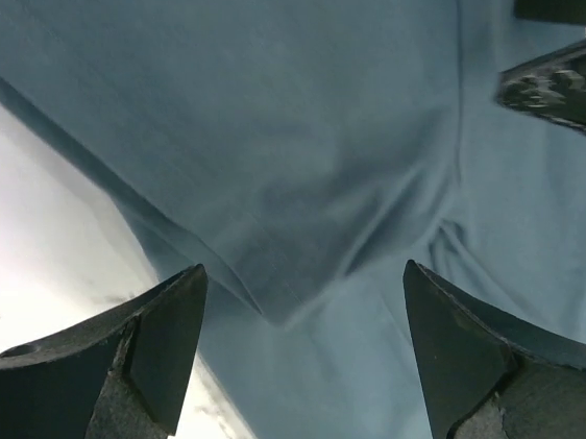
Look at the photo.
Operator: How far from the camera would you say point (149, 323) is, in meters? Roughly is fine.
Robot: 0.10 meters
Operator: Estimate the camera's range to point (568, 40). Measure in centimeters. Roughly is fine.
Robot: 20 centimeters
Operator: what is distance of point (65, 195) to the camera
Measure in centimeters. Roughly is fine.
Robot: 15 centimeters
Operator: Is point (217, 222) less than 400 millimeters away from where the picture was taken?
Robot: yep
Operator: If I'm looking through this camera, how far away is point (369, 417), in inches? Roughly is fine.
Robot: 9 inches
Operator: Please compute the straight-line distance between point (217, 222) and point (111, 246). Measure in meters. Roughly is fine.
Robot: 0.04 meters
